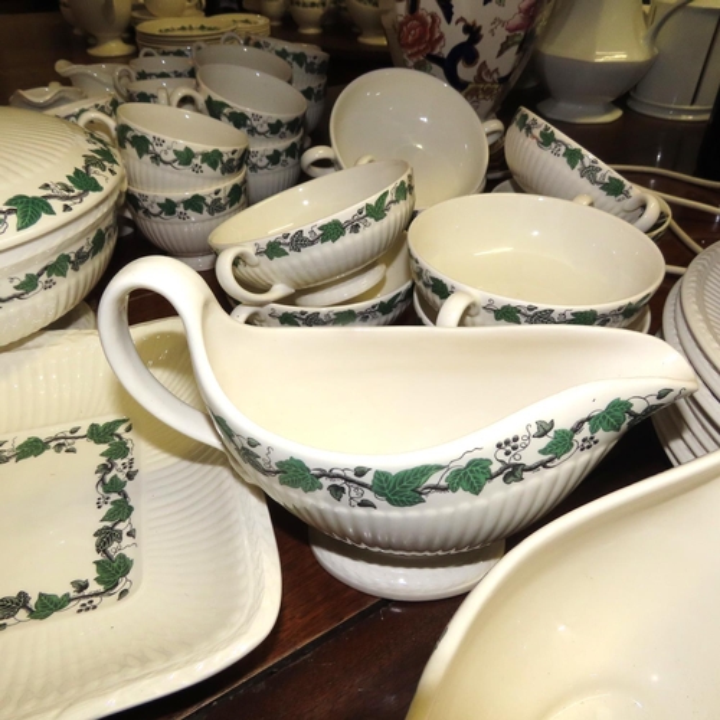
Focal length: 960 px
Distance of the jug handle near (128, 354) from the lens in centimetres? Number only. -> 36.7
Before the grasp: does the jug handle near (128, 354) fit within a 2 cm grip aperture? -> No.
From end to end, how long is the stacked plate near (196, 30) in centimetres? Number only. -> 12.4
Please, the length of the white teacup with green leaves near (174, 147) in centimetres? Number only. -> 8.9
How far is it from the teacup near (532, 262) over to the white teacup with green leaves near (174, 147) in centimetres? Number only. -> 19.5
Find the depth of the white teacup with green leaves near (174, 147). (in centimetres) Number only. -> 49.3
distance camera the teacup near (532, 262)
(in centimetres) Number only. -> 50.9
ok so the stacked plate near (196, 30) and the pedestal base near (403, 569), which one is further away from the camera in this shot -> stacked plate
